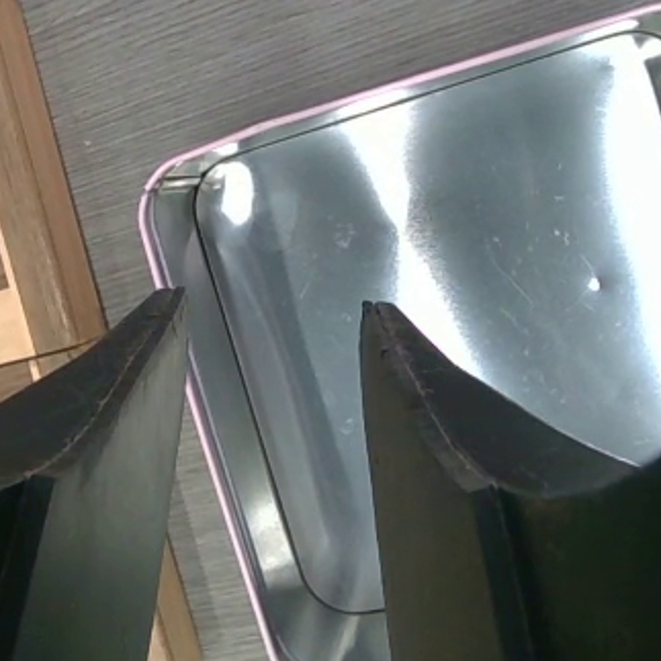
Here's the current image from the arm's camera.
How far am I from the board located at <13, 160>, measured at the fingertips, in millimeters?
Approx. 184 millimeters.
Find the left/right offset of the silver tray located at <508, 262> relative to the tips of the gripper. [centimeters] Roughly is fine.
8 centimeters right.
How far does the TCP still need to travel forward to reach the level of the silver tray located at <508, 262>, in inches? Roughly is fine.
Approx. 3 inches.
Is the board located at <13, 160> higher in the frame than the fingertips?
Yes.
